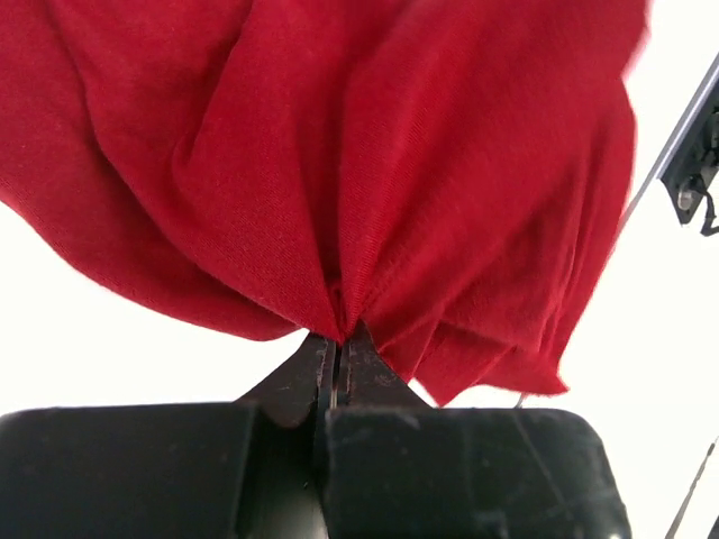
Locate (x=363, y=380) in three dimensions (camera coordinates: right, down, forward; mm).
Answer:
(0, 21, 89)

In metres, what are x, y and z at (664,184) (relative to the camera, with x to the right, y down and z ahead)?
(0.307, -0.093, 0.442)

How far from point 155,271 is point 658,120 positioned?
466 mm

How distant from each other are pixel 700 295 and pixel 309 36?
592mm

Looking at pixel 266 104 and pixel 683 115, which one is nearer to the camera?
pixel 266 104

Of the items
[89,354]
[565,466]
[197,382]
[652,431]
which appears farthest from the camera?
[652,431]

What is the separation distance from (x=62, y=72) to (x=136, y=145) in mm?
36

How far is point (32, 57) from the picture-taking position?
0.16 m

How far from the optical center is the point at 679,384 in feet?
1.82

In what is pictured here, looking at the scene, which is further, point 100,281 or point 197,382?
point 197,382

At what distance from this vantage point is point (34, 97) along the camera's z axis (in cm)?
15.6

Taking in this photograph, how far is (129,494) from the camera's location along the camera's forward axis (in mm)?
30

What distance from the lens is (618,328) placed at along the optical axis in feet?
1.44

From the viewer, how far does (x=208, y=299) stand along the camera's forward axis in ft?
0.58

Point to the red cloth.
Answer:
(371, 168)

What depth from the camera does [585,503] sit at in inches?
1.15

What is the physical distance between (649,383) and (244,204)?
540mm

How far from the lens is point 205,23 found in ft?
0.56
